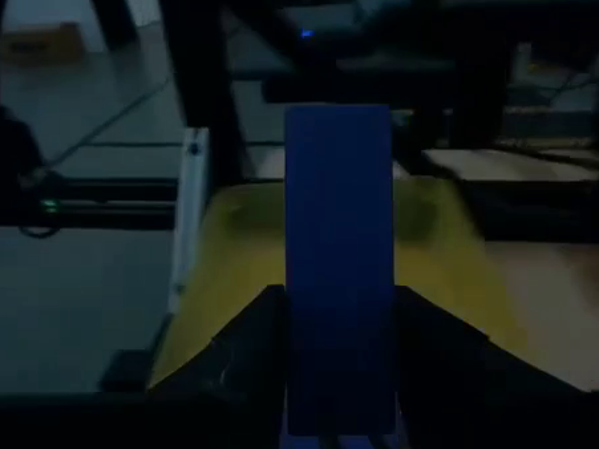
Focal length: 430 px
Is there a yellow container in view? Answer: Yes, there is.
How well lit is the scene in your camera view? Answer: The scene is very dim, with most of it in shadow.
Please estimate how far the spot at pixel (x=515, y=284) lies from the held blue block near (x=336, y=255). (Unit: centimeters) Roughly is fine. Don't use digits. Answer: twenty-nine centimetres
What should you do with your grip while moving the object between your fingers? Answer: Keep it firm and steady.
